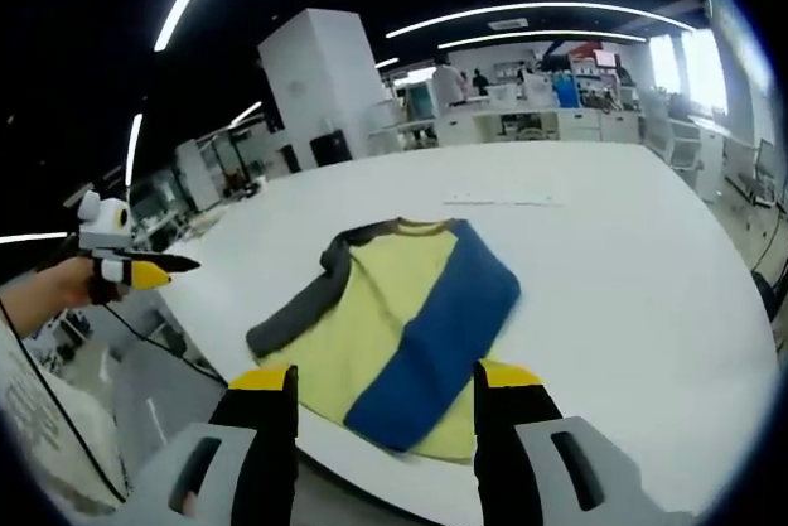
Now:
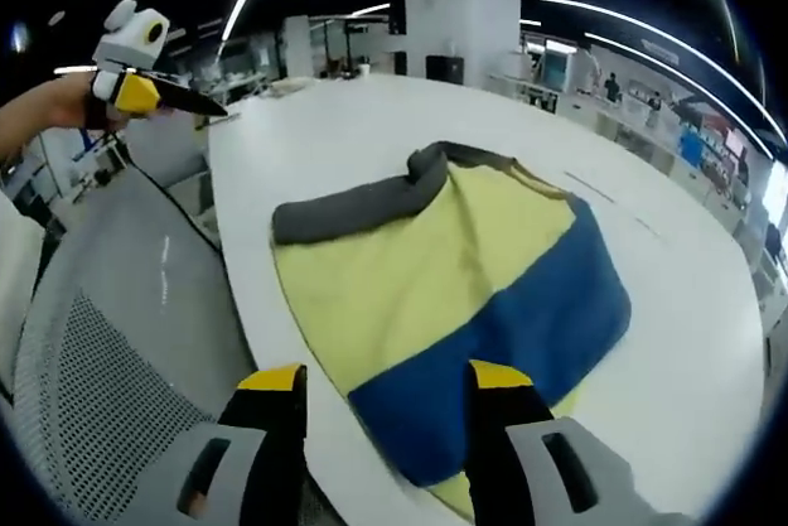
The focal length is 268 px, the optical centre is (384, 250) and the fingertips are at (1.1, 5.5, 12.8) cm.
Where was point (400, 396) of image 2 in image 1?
[372, 407]
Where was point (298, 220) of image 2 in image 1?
[265, 336]
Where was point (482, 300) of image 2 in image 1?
[400, 332]
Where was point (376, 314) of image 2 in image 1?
[339, 371]
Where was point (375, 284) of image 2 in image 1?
[331, 354]
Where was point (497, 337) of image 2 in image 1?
[417, 349]
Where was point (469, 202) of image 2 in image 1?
[371, 272]
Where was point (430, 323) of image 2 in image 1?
[375, 360]
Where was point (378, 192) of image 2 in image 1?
[311, 293]
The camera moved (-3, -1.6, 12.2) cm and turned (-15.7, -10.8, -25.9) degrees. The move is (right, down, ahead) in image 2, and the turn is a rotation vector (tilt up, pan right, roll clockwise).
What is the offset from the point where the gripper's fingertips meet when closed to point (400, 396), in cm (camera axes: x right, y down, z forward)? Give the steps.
Match in image 1: (372, 407)
Lens distortion: too large to triangulate
Depth by eye: about 16.3 cm
Right of the camera: about 1.1 cm
Down from the camera: about 9.9 cm
From the fingertips = (right, down, depth) - fingertips = (1.1, 9.9, 16.3) - (1.1, 5.5, 12.8) = (0.0, 4.4, 3.5) cm
If I closed now, would that point be between the fingertips? no
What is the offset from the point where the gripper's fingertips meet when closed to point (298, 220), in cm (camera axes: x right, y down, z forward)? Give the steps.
Match in image 1: (265, 336)
Lens distortion: too large to triangulate
Depth by eye: about 30.4 cm
Right of the camera: about -10.2 cm
Down from the camera: about -3.7 cm
From the fingertips = (right, down, depth) - fingertips = (-10.2, -3.7, 30.4) - (1.1, 5.5, 12.8) = (-11.3, -9.2, 17.6) cm
If I closed now, would that point be between the fingertips? no
